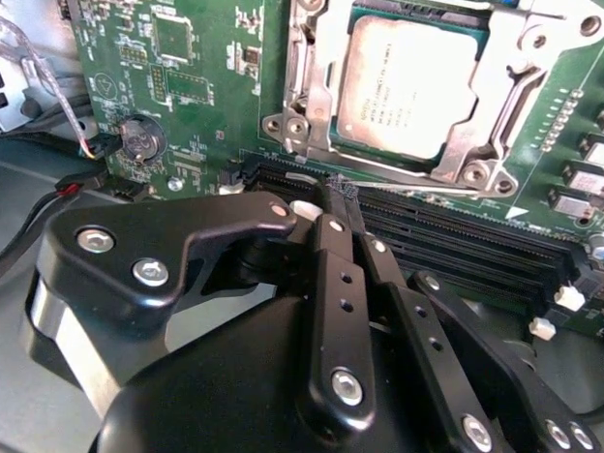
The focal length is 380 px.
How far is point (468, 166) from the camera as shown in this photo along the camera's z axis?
13.7 cm

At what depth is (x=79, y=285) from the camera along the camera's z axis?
68mm

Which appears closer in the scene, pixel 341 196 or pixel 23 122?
pixel 341 196

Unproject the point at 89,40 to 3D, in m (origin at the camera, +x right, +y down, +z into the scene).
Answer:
(-0.093, -0.081, 0.165)

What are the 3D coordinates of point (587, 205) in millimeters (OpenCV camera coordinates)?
(99, -7, 131)

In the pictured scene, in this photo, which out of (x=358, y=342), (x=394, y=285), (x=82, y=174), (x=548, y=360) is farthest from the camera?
(x=82, y=174)

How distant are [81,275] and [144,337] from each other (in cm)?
1.6

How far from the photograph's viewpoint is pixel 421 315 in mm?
95

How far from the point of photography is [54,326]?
7.4 centimetres

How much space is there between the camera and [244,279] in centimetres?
11.3

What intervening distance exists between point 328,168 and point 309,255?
0.066 metres

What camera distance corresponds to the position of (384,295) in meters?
0.101

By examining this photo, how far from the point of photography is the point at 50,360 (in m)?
0.079

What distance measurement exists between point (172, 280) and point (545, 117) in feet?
0.414

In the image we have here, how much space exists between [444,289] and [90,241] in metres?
0.098

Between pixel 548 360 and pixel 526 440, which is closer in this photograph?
pixel 526 440

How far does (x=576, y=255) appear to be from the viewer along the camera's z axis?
14.2cm

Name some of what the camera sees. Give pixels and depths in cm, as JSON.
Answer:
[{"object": "cpu cover", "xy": [518, 94], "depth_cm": 11.9}, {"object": "motherboard", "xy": [189, 79], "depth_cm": 16.1}]
